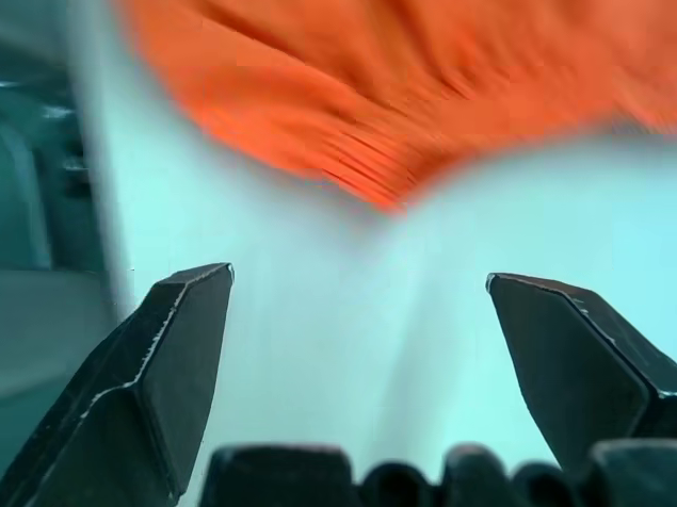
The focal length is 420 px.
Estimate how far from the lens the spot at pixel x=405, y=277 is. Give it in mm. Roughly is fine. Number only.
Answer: 153
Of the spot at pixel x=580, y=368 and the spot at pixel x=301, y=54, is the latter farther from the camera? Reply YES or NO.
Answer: YES
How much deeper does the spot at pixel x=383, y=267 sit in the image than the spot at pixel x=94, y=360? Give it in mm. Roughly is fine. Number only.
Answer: 92
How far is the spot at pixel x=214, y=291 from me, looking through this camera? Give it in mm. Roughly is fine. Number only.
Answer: 86
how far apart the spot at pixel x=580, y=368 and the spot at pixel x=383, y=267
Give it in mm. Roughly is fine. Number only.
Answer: 87
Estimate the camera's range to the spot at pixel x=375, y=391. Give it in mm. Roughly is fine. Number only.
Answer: 150
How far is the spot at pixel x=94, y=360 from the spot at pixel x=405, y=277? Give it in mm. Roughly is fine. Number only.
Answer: 110
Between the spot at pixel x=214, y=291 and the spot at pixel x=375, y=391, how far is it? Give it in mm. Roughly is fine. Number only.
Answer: 85
